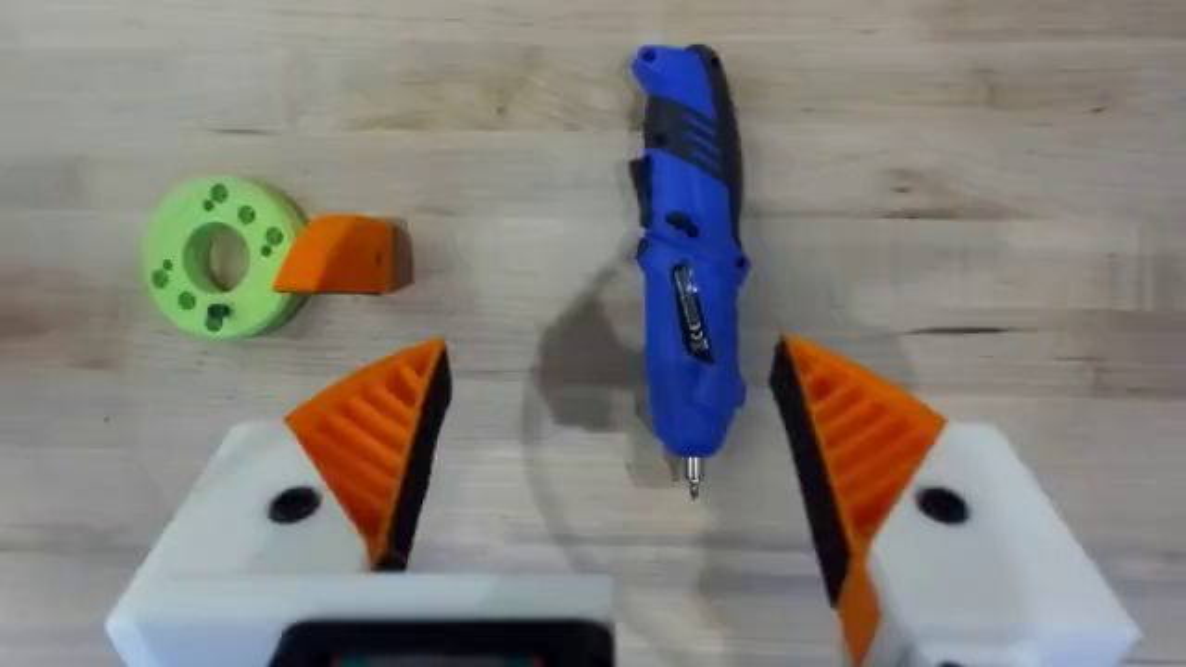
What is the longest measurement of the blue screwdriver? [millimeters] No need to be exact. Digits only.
201

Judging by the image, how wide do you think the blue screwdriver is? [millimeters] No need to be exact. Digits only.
53

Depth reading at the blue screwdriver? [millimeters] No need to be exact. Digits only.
323

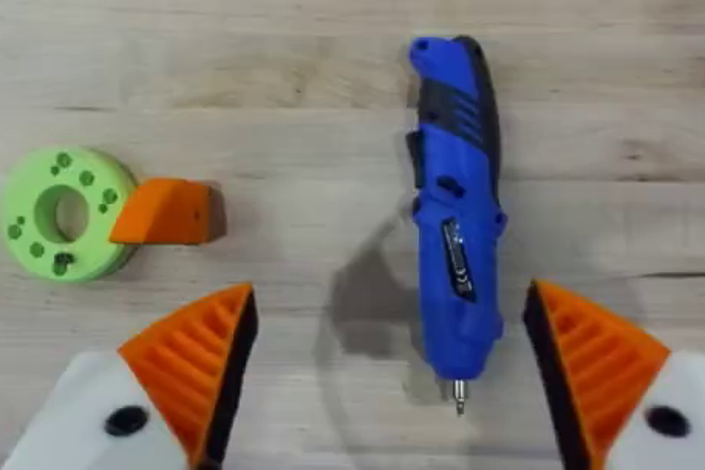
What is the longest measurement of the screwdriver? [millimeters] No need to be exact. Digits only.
200

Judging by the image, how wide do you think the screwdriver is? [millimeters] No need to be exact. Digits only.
53

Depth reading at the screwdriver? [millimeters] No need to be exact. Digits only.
323

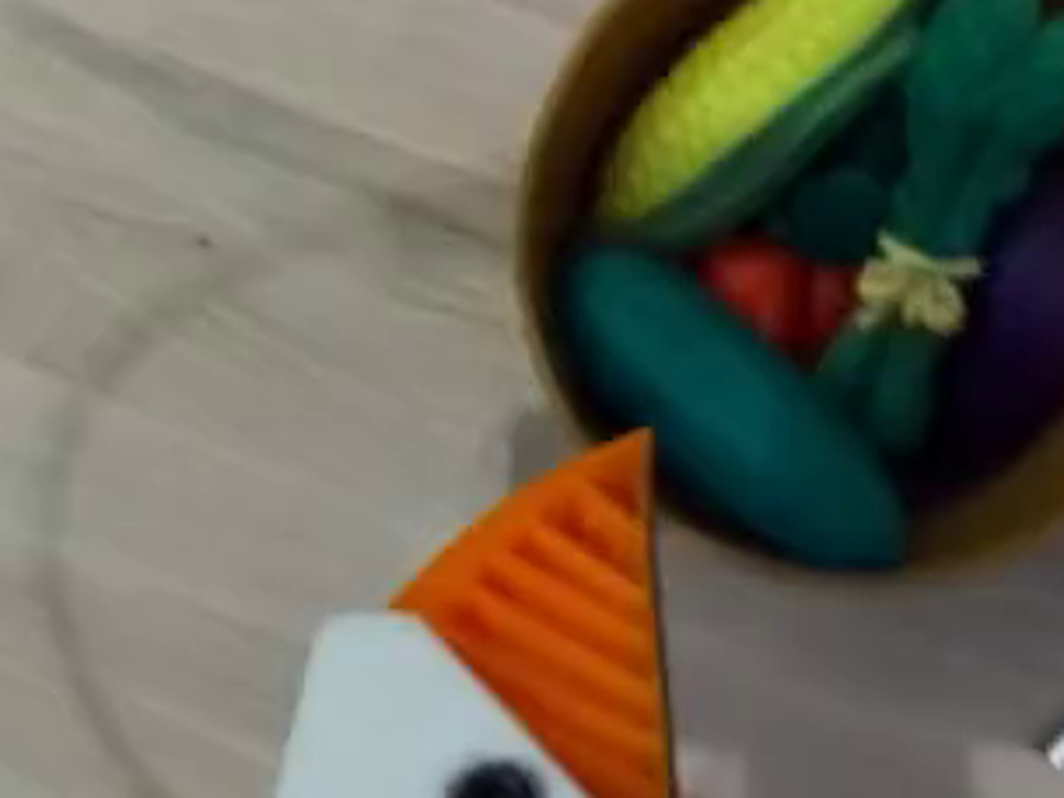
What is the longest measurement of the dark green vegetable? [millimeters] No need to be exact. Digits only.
95

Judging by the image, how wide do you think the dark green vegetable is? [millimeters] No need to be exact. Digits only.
36

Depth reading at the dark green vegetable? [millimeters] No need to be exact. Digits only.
280

